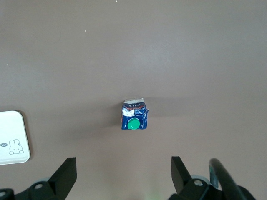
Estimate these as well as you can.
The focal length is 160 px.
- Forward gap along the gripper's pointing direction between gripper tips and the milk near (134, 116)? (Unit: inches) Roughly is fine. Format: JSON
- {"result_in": 11}
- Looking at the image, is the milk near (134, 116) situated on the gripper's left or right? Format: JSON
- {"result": "right"}
